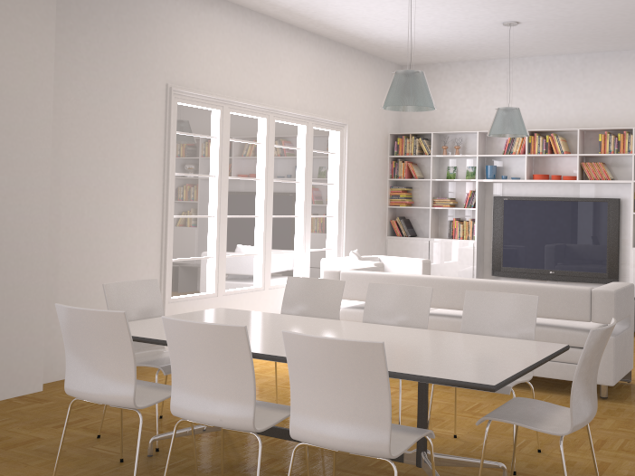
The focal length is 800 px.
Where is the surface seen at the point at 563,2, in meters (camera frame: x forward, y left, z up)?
(7.65, -2.42, 2.32)

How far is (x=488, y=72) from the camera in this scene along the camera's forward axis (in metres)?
10.9

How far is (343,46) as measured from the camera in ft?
33.1

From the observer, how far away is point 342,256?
10.3 metres

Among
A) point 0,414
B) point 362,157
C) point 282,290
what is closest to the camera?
point 0,414

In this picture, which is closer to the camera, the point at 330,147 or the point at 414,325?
the point at 414,325

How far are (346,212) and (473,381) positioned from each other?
7026 mm

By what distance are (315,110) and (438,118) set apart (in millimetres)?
2421

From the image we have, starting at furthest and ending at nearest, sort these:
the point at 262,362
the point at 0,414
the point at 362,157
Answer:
1. the point at 362,157
2. the point at 262,362
3. the point at 0,414

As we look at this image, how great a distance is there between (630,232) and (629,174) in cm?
72

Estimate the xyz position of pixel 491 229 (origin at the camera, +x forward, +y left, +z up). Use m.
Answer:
(10.81, -2.37, 0.12)

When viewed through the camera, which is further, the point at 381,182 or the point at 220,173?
the point at 381,182

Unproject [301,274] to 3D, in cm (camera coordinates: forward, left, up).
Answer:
(954, 18, -43)

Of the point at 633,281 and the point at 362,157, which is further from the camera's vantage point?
the point at 362,157

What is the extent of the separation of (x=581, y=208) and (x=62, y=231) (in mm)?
6468

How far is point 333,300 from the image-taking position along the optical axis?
5576 millimetres

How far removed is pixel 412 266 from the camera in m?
9.39

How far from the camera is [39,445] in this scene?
4.88 m

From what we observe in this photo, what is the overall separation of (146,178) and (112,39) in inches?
49.4

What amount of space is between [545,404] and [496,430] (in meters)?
1.34

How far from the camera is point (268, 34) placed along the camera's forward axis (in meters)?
8.72

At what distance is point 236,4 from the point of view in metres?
8.22

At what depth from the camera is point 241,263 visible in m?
8.59
